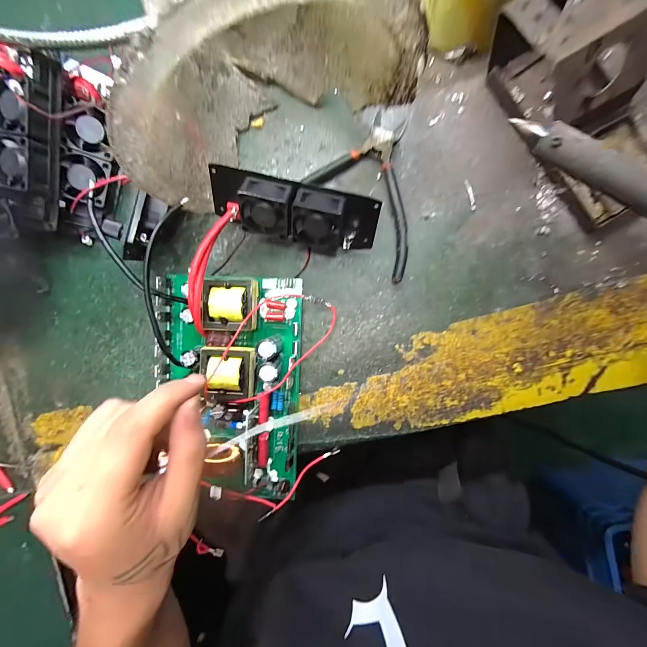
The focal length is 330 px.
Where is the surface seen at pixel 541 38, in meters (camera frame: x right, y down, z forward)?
(0.148, -0.193, 0.221)

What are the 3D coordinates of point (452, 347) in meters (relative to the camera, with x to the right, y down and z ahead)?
(0.119, 0.022, 0.300)

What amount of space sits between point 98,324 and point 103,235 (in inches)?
4.09

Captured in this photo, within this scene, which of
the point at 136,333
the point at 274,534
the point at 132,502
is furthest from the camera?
the point at 274,534

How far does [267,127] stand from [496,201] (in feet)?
0.726

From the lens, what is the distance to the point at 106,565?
16.0 centimetres

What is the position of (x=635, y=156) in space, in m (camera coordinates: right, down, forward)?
(0.260, -0.139, 0.271)

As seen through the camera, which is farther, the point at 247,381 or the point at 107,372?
the point at 107,372

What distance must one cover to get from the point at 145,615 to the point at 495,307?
34.1 centimetres

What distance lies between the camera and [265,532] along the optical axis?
42.0 cm

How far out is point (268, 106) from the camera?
30.3cm

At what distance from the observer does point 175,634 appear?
0.254 metres

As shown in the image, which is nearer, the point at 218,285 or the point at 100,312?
the point at 218,285

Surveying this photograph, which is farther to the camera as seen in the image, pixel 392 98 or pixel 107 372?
pixel 107 372

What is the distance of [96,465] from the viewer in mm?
157

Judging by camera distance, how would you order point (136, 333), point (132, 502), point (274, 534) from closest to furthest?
1. point (132, 502)
2. point (136, 333)
3. point (274, 534)

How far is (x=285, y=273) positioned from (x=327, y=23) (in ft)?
0.633

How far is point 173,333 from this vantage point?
0.310 metres

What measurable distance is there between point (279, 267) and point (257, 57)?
0.608 feet

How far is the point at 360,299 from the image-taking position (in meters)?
0.305

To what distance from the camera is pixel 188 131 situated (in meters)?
0.270

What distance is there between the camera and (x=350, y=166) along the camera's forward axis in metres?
0.300

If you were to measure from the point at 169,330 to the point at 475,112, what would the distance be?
1.127ft
